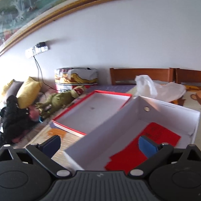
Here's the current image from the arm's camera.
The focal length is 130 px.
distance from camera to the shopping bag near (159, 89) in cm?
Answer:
Approx. 52.3 cm.
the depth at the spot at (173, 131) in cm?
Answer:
Approx. 33.6 cm.
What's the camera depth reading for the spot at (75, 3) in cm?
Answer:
Approx. 66.7 cm.
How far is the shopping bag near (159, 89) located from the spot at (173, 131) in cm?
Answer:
Approx. 24.0 cm.
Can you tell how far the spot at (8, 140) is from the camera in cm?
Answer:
Approx. 77.1 cm.
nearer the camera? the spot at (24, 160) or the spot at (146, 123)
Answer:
The spot at (24, 160).
